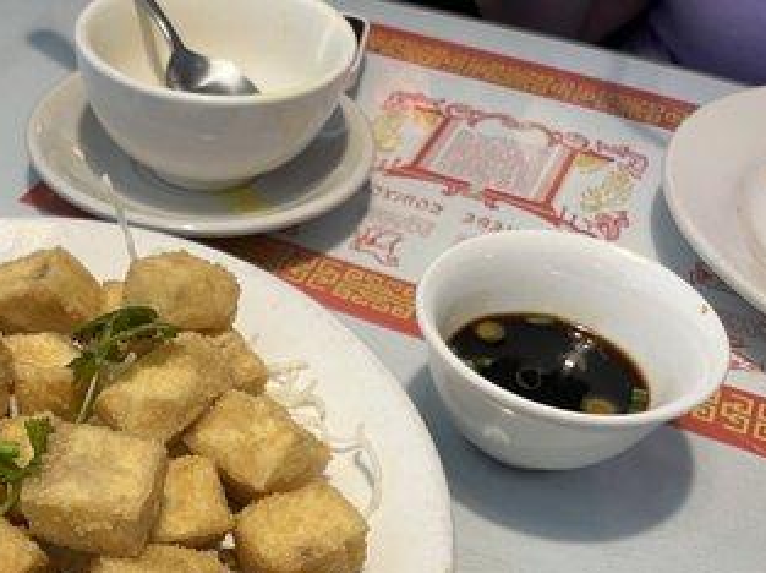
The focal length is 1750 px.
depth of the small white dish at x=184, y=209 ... 74.2 centimetres
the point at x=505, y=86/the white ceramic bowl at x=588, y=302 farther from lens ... The point at x=505, y=86
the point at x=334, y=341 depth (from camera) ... 63.3 centimetres
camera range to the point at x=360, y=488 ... 59.3 centimetres
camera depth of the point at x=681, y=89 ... 85.7 centimetres
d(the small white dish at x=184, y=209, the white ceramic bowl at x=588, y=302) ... 18.1 centimetres
